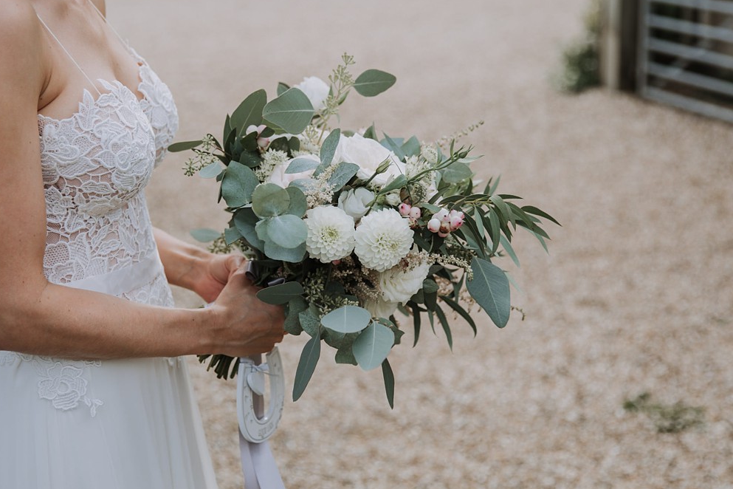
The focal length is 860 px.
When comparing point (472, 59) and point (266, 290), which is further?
point (472, 59)

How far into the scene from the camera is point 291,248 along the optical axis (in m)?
1.43

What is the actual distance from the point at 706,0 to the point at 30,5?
7.40 metres

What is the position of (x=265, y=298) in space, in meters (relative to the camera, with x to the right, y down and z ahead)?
(-0.17, 0.09, 1.46)

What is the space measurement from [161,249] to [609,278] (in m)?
3.57

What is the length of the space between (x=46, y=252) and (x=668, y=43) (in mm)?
7428

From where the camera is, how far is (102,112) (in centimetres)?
136

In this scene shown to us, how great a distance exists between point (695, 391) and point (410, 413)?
127cm

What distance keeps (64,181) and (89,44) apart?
0.81 feet

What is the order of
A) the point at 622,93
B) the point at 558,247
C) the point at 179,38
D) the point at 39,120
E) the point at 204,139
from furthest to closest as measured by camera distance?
the point at 179,38
the point at 622,93
the point at 558,247
the point at 204,139
the point at 39,120

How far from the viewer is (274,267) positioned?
1579 millimetres

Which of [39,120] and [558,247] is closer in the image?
[39,120]

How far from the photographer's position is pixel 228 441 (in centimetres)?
360

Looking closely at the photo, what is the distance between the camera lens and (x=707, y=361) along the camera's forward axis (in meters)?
4.01

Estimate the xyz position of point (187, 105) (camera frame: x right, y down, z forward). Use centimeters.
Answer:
(-168, -130, 809)

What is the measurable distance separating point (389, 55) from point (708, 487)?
7.13 metres

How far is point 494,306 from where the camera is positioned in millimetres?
1532

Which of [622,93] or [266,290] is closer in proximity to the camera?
[266,290]

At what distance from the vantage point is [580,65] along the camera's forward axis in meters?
8.27

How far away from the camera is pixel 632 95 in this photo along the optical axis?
7.99m

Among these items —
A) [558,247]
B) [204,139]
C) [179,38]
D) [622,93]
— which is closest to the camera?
[204,139]

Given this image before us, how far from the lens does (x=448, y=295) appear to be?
1758mm

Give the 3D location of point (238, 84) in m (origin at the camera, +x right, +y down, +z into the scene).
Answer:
(-1.31, -1.63, 8.78)
